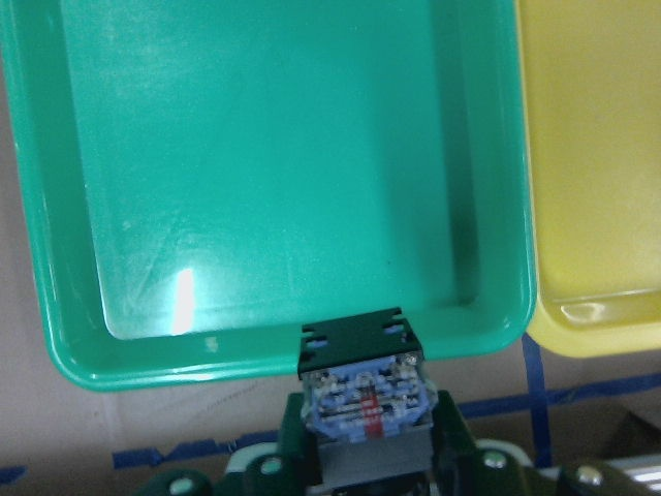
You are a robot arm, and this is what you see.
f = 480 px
Q1. Give the depth of pixel 466,27 relative to the camera. No need to be exact.
A1. approx. 252 mm

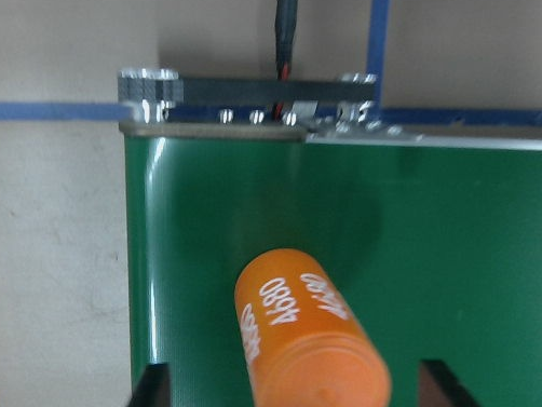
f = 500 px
Q2. Give the depth of pixel 240,106 relative to the camera. No need to be exact.
A2. approx. 227 mm

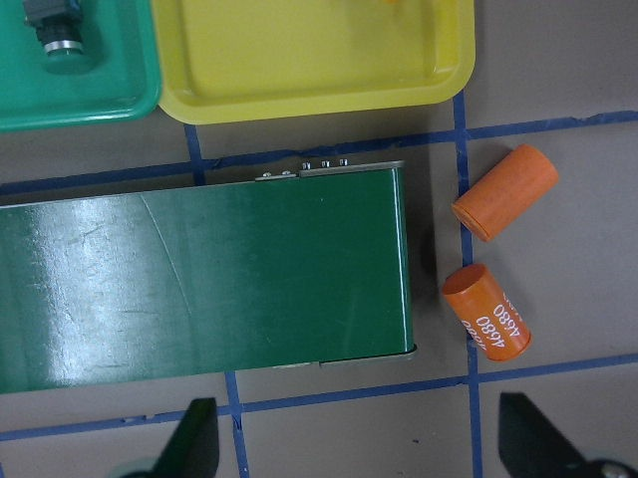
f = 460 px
Q3. Give the depth of pixel 569,459 relative to the camera. No need to be exact.
A3. approx. 110 mm

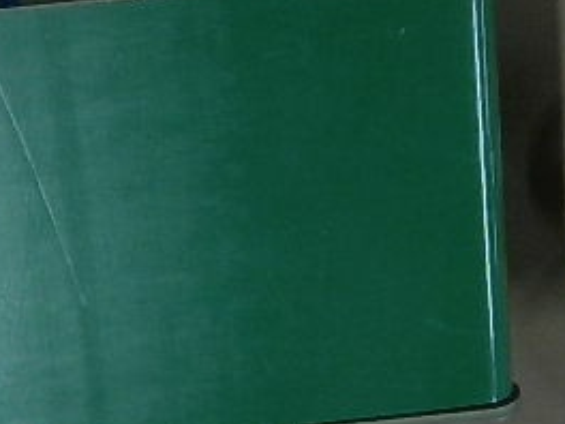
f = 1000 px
Q4. Give the depth of pixel 339,240 relative to the camera. No need to be exact.
A4. approx. 329 mm

